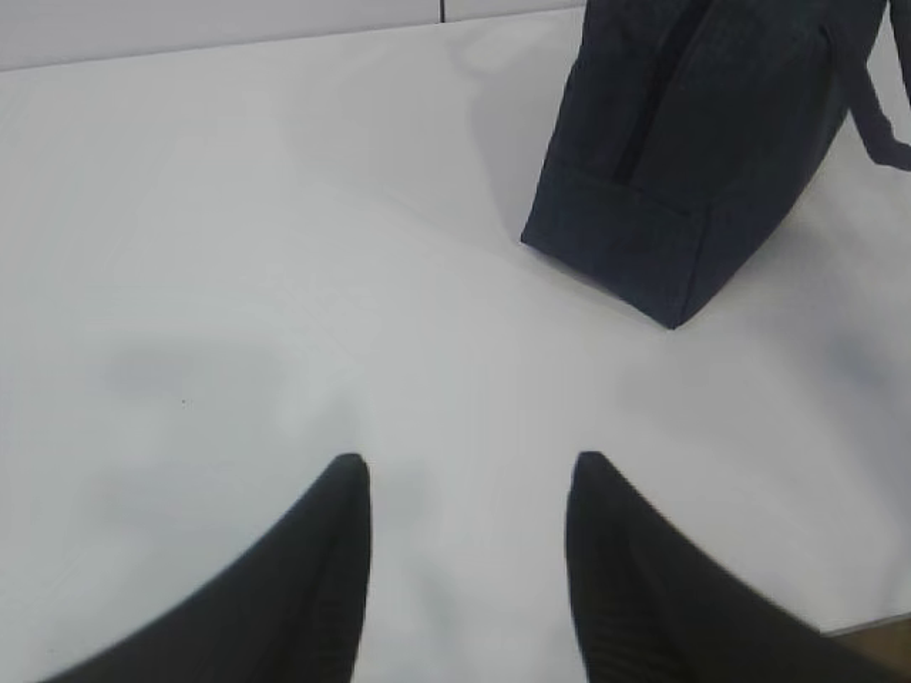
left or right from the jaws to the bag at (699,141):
right
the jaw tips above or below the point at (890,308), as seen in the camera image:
below
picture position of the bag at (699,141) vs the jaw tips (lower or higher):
higher
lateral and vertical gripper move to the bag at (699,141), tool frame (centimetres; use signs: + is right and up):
12, 3
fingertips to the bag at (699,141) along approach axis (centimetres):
28
